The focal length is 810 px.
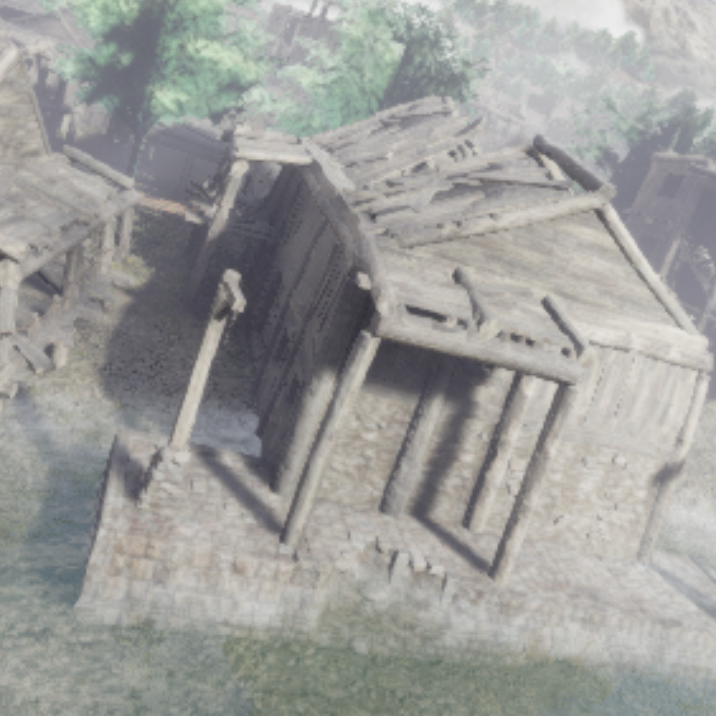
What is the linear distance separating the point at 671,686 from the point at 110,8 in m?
32.0

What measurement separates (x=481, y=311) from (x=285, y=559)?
19.9ft

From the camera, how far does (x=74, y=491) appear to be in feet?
60.3

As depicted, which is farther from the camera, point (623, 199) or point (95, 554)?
point (623, 199)

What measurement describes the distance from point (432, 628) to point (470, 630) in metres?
0.82

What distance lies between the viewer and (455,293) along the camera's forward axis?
16695 mm

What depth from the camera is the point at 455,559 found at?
1835cm

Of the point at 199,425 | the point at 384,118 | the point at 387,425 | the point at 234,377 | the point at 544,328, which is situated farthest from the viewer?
the point at 384,118

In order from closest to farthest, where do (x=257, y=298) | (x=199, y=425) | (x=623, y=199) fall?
1. (x=199, y=425)
2. (x=257, y=298)
3. (x=623, y=199)

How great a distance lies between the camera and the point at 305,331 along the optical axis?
19759 millimetres

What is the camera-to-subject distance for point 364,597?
1768cm

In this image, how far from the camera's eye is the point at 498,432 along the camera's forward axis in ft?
63.0

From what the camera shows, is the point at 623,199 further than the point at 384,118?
Yes

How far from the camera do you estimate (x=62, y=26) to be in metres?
50.0

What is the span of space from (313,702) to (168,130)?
112 feet

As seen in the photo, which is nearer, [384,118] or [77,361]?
[77,361]

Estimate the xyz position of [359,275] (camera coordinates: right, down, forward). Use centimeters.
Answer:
(5, -170, 1598)

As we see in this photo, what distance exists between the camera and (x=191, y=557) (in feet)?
51.1

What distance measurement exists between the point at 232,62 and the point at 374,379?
23.1 m

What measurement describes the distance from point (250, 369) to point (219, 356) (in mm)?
1032

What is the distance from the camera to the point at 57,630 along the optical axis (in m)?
14.8

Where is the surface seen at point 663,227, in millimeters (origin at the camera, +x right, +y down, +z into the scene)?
(13087, -5678, 33783)

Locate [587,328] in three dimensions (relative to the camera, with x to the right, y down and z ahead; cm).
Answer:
(540, -77, 1892)
